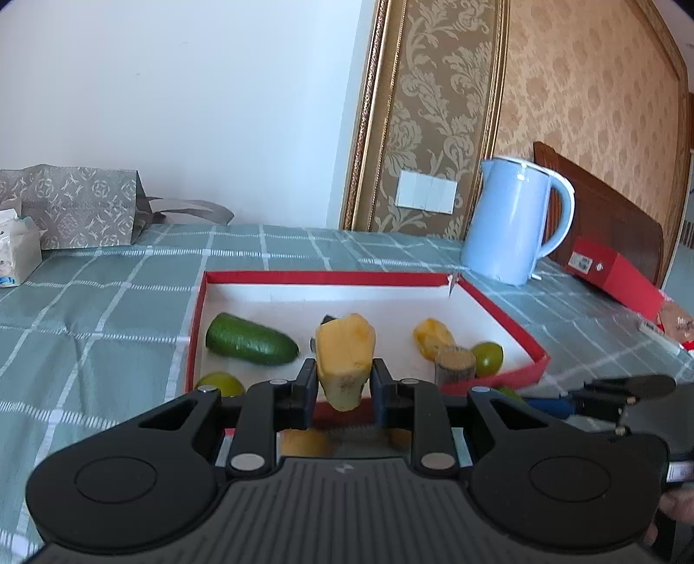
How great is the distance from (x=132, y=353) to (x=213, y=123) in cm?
60.9

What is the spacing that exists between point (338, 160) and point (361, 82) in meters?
0.204

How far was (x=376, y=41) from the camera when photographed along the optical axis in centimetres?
56.8

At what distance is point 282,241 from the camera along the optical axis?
0.543 meters

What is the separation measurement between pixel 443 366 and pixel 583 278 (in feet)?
2.172

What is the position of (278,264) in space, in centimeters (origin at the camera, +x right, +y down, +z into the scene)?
(-9.0, -3.4, 44.6)

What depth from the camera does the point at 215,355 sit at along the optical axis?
0.248 meters

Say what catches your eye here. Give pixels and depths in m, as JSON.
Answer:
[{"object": "yellow fruit chunk", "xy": [344, 355], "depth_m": 0.138}, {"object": "red tray", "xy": [329, 276], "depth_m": 0.365}, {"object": "red box", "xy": [615, 273], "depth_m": 0.553}]

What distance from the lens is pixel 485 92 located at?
0.702 meters

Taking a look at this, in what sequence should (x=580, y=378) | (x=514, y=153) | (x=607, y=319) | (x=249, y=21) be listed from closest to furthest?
1. (x=580, y=378)
2. (x=607, y=319)
3. (x=249, y=21)
4. (x=514, y=153)

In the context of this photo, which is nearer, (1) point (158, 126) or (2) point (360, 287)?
(2) point (360, 287)

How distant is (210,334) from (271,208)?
587 millimetres

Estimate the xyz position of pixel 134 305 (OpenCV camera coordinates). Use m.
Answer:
(-0.221, 0.018, 0.293)

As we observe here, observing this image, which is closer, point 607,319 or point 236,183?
point 607,319

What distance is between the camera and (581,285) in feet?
2.119

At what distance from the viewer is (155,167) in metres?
0.633

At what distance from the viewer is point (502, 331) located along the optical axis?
333 millimetres

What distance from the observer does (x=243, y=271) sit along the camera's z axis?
13.06 inches
